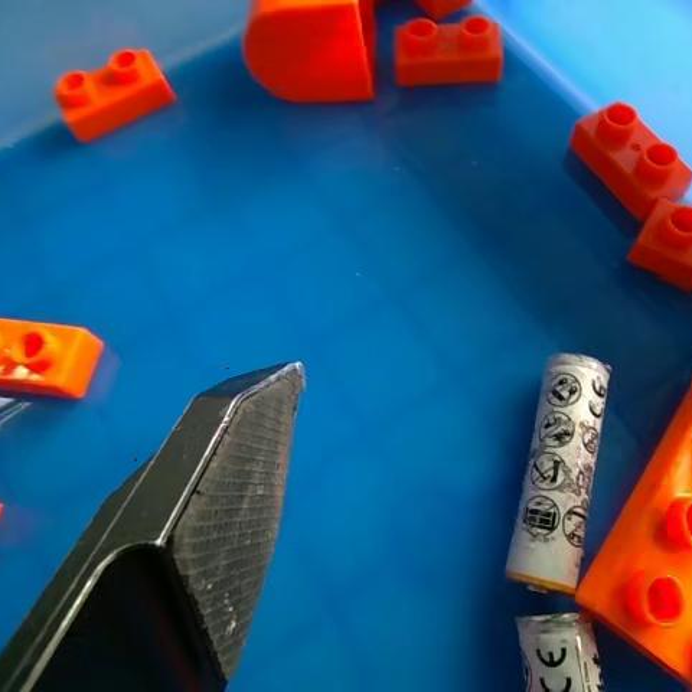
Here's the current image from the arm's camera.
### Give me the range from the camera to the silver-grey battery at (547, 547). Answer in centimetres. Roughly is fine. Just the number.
12

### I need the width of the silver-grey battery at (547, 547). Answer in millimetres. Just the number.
14

